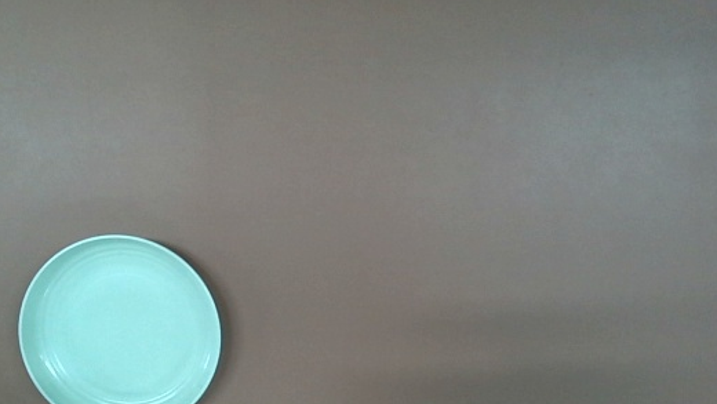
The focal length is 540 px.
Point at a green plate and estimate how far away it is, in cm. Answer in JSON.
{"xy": [120, 321], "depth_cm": 54.1}
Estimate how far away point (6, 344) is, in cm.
54.9
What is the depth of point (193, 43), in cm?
51.4
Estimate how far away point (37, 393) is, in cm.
55.5
